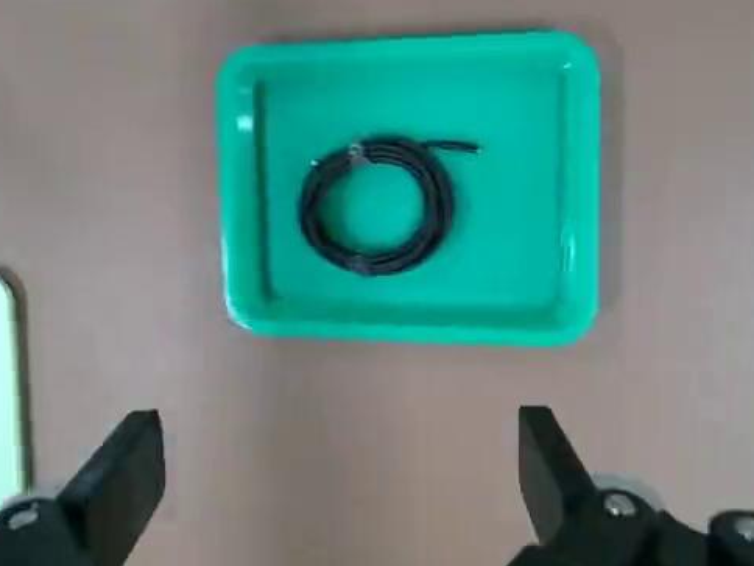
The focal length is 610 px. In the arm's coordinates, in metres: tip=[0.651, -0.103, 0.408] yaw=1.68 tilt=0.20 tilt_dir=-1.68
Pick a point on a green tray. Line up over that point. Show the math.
Green tray: pixel (581, 187)
Spot straight below the gripper: (456, 227)
Gap right in the image ~ 0.107 m
Gap up in the image ~ 0.038 m
Image right, in the arm's axes = (cos(yaw), sin(yaw)) = (cos(1.68), sin(1.68)) = (-0.109, 0.994)
Image up, in the arm's axes = (-sin(yaw), cos(yaw)) = (-0.994, -0.109)
Move = gap right * image right + gap up * image up = 0.107 * (-0.109, 0.994) + 0.038 * (-0.994, -0.109) = (-0.049, 0.102) m
New position = tip + move = (0.651, -0.103) + (-0.049, 0.102) = (0.602, -0.001) m
Distance to move = sqrt((-0.049)**2 + 0.102**2) = 0.113 m
Lined up before the move (within 0.02 m)? 0.113 >= 0.02, so no
